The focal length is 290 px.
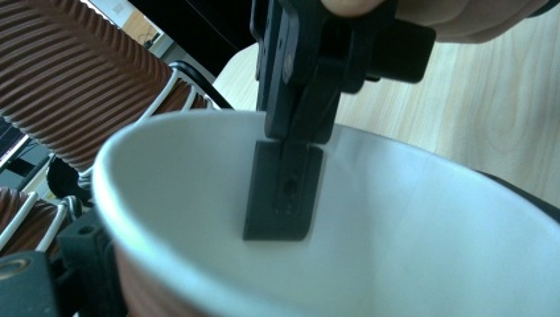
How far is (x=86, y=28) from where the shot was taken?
142 millimetres

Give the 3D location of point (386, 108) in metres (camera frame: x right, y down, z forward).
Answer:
(0.087, -0.041, 0.234)

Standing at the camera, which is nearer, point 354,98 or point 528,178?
point 528,178

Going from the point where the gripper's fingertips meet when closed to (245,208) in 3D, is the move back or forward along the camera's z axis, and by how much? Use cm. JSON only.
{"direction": "back", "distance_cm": 2.1}

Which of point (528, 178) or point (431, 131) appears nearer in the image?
point (528, 178)

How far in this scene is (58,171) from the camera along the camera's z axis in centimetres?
87.2

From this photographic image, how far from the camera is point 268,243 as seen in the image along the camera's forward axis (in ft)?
0.312

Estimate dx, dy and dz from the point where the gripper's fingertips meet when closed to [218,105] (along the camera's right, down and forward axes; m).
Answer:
(-0.051, -0.044, 0.081)

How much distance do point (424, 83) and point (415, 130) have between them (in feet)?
0.154

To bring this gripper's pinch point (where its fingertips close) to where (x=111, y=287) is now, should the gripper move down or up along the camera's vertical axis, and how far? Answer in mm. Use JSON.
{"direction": "down", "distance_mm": 20}

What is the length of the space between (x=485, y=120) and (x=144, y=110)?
19.8 cm

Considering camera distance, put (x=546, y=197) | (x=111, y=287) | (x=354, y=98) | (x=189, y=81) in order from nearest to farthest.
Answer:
1. (x=111, y=287)
2. (x=546, y=197)
3. (x=189, y=81)
4. (x=354, y=98)

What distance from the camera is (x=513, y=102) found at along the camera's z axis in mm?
169

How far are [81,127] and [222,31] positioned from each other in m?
1.450

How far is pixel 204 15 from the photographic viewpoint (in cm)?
139.0

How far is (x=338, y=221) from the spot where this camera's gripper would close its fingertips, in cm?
2.3

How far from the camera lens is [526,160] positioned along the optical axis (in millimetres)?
146

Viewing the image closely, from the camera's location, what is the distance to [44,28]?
0.133 meters

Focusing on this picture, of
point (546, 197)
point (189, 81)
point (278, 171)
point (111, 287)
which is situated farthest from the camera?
point (189, 81)

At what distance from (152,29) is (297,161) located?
2218 mm

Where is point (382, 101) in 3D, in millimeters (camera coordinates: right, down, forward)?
(86, -49, 242)

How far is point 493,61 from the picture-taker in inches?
7.67

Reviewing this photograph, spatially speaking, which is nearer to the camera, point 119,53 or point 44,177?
point 119,53

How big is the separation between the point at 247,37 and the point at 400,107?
4.513 ft

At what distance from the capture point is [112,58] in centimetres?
14.6

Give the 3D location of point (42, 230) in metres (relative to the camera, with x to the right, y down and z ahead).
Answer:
(-0.115, 0.035, 0.138)

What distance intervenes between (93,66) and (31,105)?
36 mm
